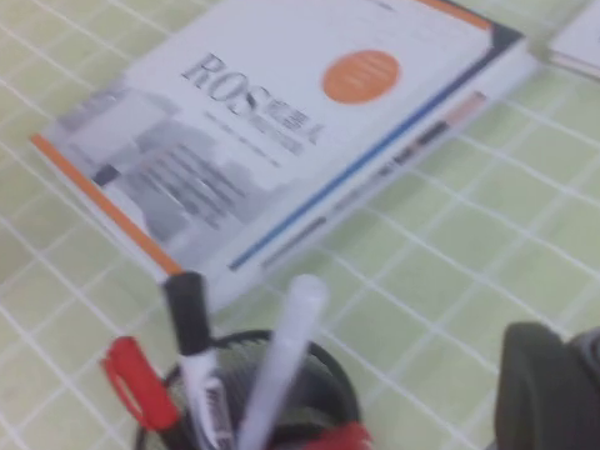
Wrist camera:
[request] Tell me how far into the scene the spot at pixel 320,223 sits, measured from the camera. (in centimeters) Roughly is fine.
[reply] About 47 cm.
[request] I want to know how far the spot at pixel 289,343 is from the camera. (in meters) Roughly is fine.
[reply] About 0.30 m.
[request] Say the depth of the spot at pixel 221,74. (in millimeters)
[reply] About 525 mm.
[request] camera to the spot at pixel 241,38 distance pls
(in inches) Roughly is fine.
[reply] About 21 in.
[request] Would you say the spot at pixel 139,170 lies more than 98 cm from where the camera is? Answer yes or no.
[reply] No.
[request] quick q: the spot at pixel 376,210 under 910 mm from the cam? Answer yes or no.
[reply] Yes.
